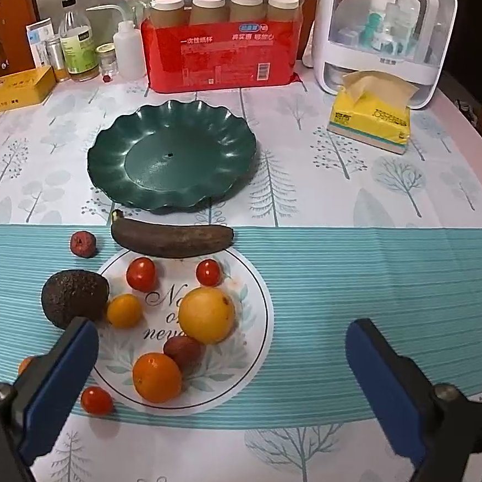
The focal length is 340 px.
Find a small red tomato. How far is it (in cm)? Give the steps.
Pixel: (142, 272)
Edge pixels: (141, 257), (141, 291)
Size in the image = 291 − 257 = 34 px
Actual size ≈ 3.5 cm
Depth = focal length × actual size ÷ size in the image = 340 × 3.5 ÷ 34 = 35.0 cm
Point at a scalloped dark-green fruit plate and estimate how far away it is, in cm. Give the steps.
Pixel: (176, 155)
Edge pixels: (87, 161), (255, 147)
Size in the image = √((255 − 87)² + (161 − 147)²) = 169 px
Actual size ≈ 24.0 cm
Depth = focal length × actual size ÷ size in the image = 340 × 24.0 ÷ 169 = 48.3 cm
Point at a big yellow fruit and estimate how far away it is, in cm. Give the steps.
Pixel: (207, 311)
Edge pixels: (206, 286), (206, 344)
Size in the image = 344 − 286 = 58 px
Actual size ≈ 5.2 cm
Depth = focal length × actual size ÷ size in the image = 340 × 5.2 ÷ 58 = 30.5 cm
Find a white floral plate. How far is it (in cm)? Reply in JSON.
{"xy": [228, 366], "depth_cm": 29.8}
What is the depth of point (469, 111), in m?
1.83
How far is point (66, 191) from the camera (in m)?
0.44
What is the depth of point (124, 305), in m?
0.31
